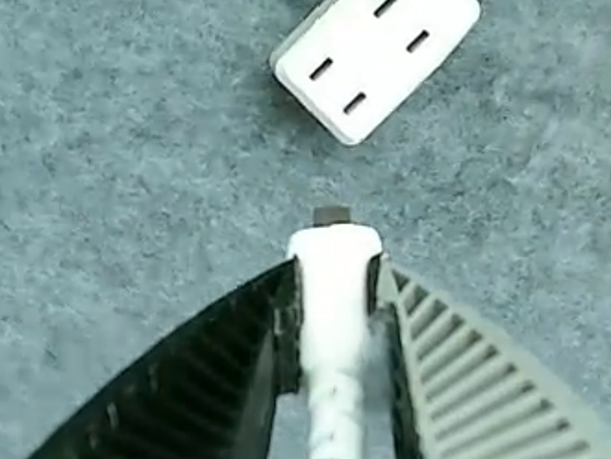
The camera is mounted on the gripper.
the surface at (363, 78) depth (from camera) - 0.206 meters
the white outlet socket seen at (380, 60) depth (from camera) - 0.205 meters
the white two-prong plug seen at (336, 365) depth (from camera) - 0.127 meters
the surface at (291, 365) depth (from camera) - 0.124 meters
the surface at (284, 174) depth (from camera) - 0.236 meters
